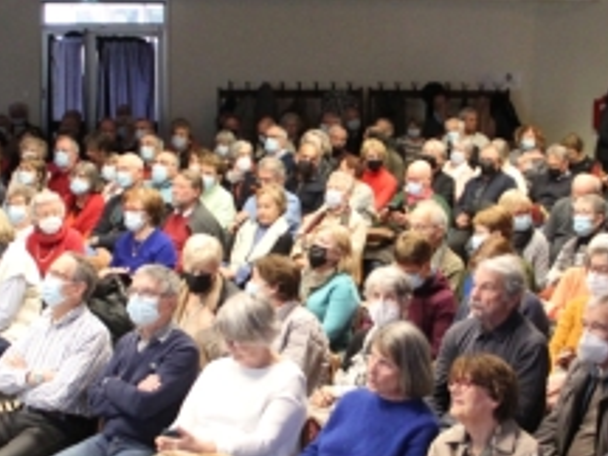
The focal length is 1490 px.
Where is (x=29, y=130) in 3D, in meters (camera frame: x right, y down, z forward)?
(-2.25, -0.79, 12.31)

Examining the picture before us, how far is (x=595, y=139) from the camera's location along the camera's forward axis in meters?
14.1

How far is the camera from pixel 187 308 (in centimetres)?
623

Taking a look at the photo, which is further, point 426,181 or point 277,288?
point 426,181

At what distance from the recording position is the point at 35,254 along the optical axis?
7.18 m

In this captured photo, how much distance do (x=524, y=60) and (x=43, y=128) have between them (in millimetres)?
4775

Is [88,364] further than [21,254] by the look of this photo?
No

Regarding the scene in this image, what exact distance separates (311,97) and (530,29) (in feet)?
7.45

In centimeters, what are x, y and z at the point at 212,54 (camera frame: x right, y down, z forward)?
(-90, -169, 1469)

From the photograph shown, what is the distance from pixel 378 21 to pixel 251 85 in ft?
4.67

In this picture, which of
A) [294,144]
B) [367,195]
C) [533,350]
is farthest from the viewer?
[294,144]

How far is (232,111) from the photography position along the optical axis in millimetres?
14332

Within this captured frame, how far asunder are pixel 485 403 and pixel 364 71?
11.0 m

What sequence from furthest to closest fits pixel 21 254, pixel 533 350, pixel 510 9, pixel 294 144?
pixel 510 9
pixel 294 144
pixel 21 254
pixel 533 350

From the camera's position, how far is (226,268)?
8.15 m

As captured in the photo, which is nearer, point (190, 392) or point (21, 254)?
point (190, 392)

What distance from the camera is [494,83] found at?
14808mm

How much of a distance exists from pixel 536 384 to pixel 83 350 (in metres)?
1.63

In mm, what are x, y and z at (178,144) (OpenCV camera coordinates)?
(-908, -601, 10860)

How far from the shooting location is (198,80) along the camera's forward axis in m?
14.7

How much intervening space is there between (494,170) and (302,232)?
219 centimetres

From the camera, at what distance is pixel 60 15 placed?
47.4 ft

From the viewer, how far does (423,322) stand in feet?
19.5
